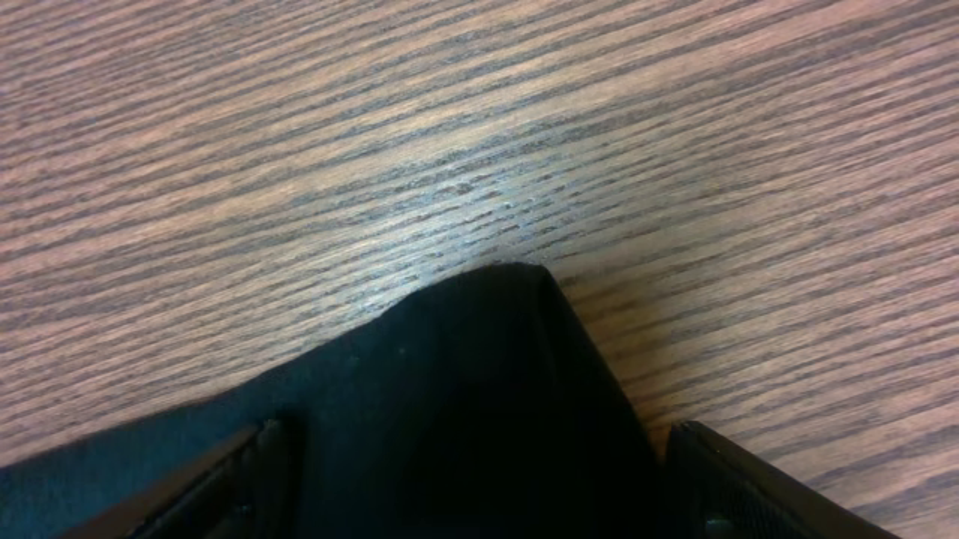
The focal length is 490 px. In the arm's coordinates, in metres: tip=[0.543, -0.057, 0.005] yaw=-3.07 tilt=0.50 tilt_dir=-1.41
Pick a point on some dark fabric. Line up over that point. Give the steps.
Dark fabric: at (474, 439)
Spot straight below the gripper: (476, 434)
Error right in the image ≈ -0.001 m
Error up in the image ≈ -0.001 m
Image right, in the arm's axes = (cos(yaw), sin(yaw)) = (cos(-3.07), sin(-3.07)) = (-0.997, -0.072)
Image up, in the arm's axes = (-sin(yaw), cos(yaw)) = (0.072, -0.997)
Move = error right × image right + error up × image up = -0.001 × (-0.997, -0.072) + (-0.001) × (0.072, -0.997) = (0.001, 0.001) m
Target = tip + move = (0.543, -0.057) + (0.001, 0.001) = (0.544, -0.056) m
Length of the move = √(0.001² + 0.001²) = 0.001 m
Lined up before moving (within 0.02 m)? 0.001 < 0.02, so yes
